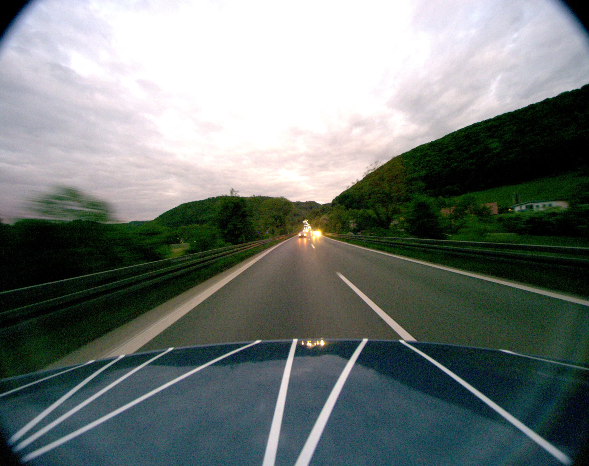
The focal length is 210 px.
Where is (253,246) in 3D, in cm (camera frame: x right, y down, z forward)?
(-351, 115, 1763)

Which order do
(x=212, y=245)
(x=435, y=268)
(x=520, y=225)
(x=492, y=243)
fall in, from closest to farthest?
(x=435, y=268) → (x=492, y=243) → (x=212, y=245) → (x=520, y=225)

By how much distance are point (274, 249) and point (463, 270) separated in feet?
50.0

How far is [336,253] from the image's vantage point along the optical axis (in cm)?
1539

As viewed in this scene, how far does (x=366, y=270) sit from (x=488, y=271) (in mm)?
3858

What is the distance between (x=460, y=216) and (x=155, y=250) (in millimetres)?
90354

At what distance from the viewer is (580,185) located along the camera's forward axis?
44043 mm

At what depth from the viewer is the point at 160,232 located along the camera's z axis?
1398cm

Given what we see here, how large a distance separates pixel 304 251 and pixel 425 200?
13553 millimetres

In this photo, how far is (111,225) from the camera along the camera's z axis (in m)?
10.2

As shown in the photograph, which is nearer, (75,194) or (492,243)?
(75,194)

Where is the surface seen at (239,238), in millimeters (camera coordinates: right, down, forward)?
(-8767, 837, 33434)

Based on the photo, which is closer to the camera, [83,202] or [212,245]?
[83,202]

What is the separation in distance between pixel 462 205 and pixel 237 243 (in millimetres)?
80025

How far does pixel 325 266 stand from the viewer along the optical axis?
389 inches

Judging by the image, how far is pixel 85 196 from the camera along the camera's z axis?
10395 millimetres

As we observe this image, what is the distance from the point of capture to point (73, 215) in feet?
32.1

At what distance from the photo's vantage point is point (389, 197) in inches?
1360

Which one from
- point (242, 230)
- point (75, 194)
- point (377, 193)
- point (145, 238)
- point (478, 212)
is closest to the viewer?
point (75, 194)

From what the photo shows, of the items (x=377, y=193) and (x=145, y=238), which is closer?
(x=145, y=238)

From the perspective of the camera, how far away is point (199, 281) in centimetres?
688

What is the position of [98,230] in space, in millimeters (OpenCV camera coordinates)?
(-9305, -132, 9891)

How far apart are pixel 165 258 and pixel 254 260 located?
6473 millimetres
